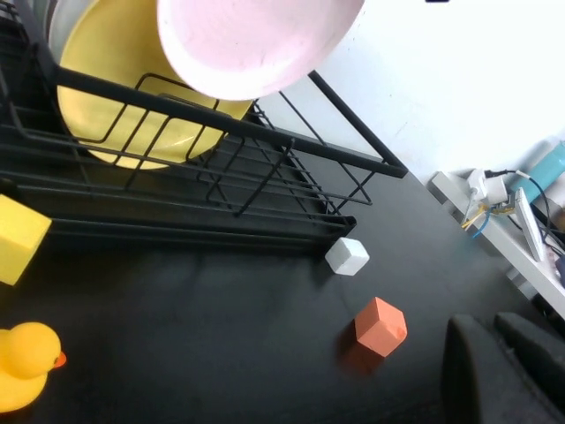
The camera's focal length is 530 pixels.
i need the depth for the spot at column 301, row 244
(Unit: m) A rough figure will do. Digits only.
0.61

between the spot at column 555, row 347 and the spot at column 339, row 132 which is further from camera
spot at column 339, row 132

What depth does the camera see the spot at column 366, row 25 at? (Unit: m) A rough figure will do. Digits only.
0.89

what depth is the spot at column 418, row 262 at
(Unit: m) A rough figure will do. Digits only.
0.79

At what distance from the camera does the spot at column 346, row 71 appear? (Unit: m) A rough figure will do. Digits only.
0.94

